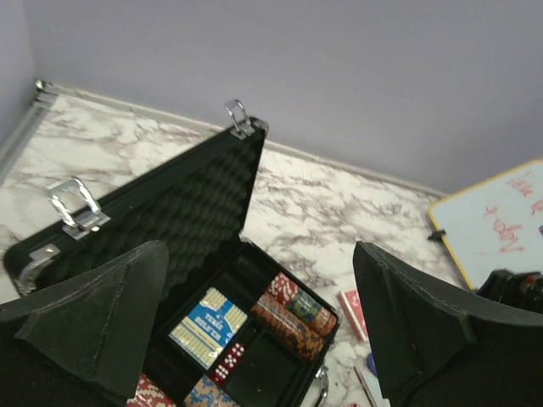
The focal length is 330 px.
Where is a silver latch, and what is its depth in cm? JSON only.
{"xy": [89, 222], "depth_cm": 23.4}
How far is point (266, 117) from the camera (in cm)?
74.8
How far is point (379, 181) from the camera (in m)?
0.873
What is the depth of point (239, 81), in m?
0.678
